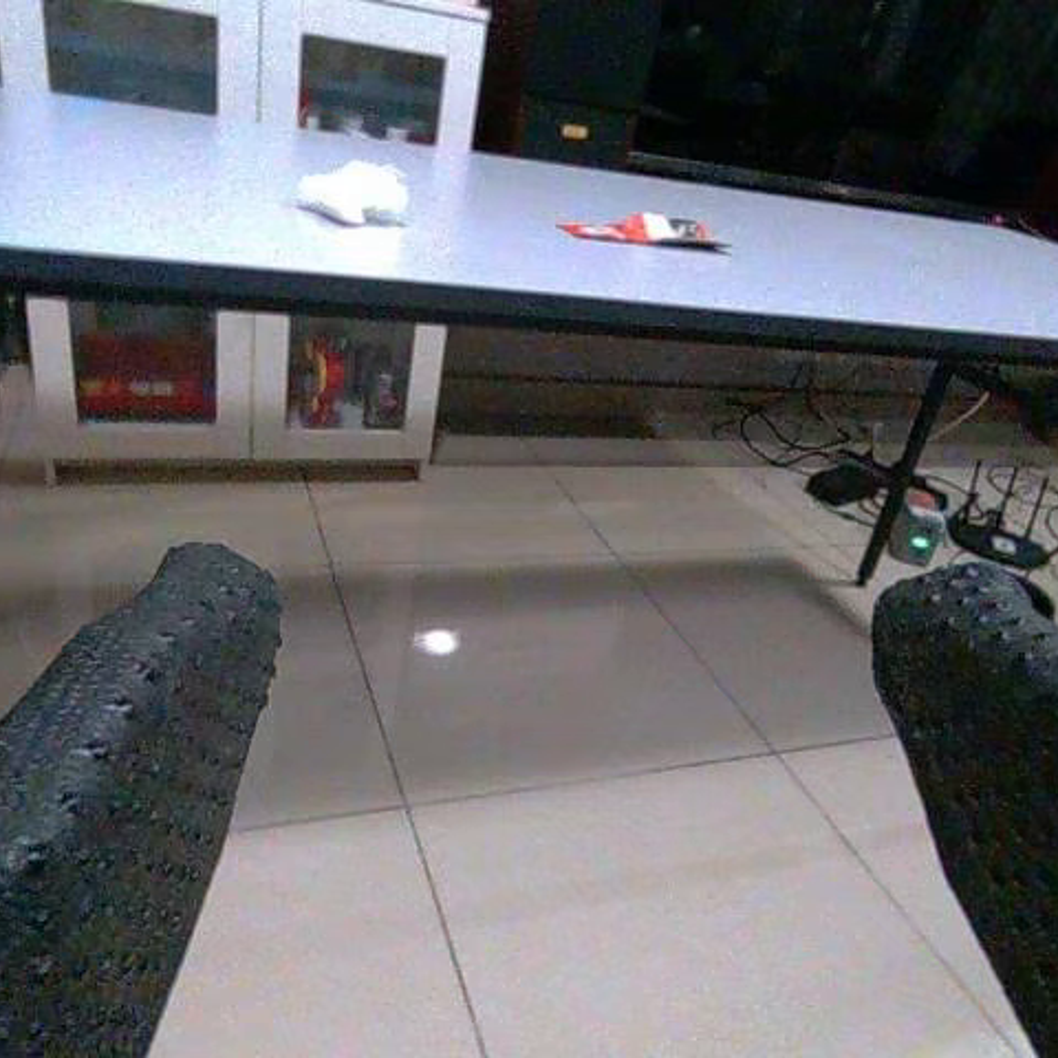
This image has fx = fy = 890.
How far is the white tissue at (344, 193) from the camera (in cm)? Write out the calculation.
Real size: about 7.6 cm
Edges: (298, 193), (406, 193)
Size in pixels = 406 - 298 = 108 px
Distance = focal length * real size / size in pixels = 890 * 7.6 / 108 = 62.6 cm
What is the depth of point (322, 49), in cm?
137.5
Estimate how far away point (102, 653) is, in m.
0.075
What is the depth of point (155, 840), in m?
0.072
